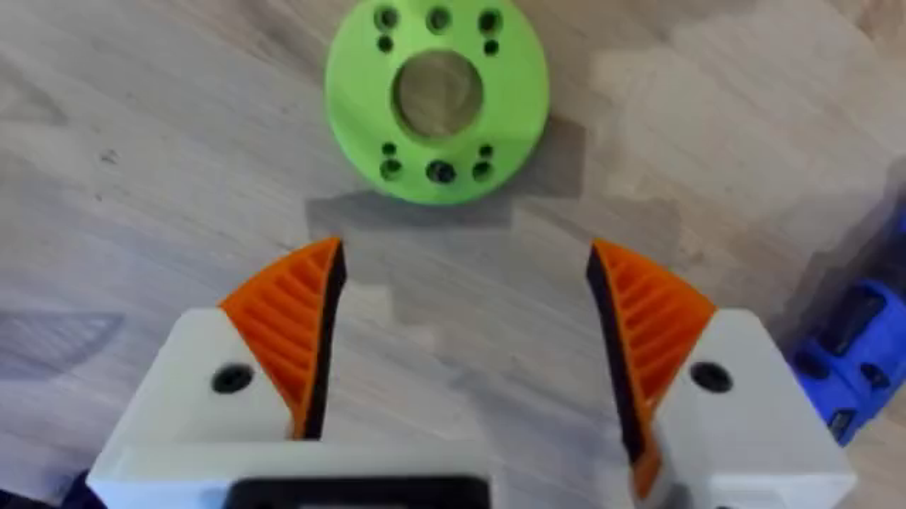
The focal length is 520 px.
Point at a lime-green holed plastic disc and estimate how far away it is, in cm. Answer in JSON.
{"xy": [445, 170], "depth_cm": 22.9}
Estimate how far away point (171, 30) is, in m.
0.213
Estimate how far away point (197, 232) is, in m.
0.251
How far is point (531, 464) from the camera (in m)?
0.325
